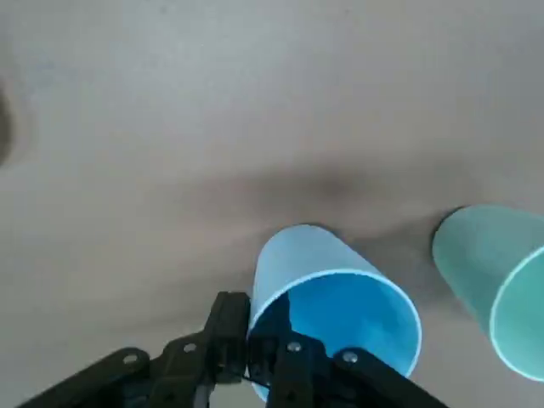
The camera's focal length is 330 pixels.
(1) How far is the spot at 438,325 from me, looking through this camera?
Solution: roughly 0.241 m
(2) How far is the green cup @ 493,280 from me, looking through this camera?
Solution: roughly 0.147 m
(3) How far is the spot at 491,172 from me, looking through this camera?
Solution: roughly 0.210 m
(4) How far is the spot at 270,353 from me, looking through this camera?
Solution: roughly 0.111 m
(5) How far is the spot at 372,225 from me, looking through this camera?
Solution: roughly 0.219 m
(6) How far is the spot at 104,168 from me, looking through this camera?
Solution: roughly 0.207 m
